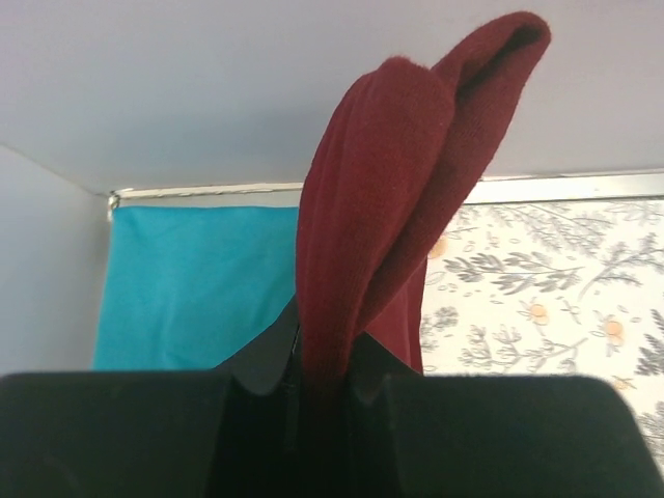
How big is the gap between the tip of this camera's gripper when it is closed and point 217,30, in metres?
0.148

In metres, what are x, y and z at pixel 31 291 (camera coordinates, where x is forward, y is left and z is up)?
(0.327, 0.238, -0.031)

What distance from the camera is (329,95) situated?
0.257 m

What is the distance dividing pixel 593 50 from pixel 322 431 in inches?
9.46

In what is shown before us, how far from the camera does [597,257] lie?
0.337 meters

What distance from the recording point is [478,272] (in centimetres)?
34.7

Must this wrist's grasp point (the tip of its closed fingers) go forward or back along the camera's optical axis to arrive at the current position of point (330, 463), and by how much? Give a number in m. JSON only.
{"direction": "back", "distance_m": 0.068}

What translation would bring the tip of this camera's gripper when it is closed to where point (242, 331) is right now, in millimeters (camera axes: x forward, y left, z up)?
(192, 67, -48)

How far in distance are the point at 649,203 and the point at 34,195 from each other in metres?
0.520

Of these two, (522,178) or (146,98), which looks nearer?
(146,98)

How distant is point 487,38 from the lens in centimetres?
8.8

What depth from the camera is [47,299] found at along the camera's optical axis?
343 mm

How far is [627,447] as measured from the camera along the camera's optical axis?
0.030 m

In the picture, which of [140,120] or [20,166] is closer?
[140,120]

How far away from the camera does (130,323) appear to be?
35.4 cm

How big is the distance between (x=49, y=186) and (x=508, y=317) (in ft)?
1.343

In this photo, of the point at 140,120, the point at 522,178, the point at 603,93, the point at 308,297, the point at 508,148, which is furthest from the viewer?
the point at 522,178

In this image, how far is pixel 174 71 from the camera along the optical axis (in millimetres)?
231

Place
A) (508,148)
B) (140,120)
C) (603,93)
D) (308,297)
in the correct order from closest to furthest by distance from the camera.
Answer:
1. (308,297)
2. (603,93)
3. (140,120)
4. (508,148)

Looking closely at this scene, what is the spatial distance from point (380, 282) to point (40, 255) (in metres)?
0.350

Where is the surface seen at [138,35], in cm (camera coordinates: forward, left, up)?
(20.4, 9.4, 11.0)

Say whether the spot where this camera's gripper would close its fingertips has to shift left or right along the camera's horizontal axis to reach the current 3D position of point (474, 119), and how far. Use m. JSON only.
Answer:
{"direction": "right", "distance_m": 0.035}

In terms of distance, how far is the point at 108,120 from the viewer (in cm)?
28.2

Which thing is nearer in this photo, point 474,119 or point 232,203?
point 474,119

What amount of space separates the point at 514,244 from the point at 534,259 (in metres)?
0.021

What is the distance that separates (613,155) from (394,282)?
329 mm

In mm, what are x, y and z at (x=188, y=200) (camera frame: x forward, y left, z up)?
(399, 133, 51)
